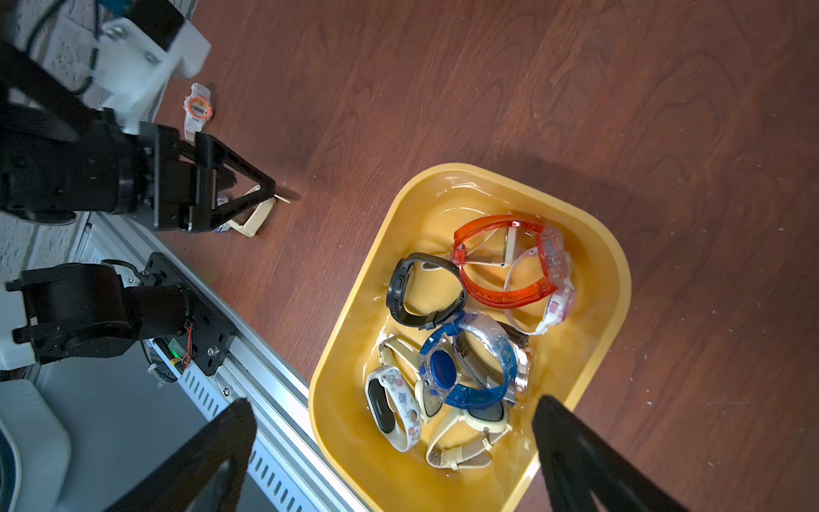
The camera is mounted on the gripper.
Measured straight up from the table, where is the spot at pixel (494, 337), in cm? Its height is 4.5 cm.
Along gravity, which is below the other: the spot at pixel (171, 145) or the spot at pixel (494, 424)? It's the spot at pixel (494, 424).
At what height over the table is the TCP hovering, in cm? I'd estimate 17.9 cm.
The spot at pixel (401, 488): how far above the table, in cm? Its height is 4.1 cm.
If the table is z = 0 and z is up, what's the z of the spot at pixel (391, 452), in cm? It's 2.0 cm up.
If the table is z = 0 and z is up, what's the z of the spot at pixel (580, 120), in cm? It's 0.0 cm up.
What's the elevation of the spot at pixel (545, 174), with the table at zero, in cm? Its height is 0.0 cm.
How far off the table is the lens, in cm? It's 27.2 cm up.
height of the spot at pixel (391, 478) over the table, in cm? Its height is 3.8 cm.
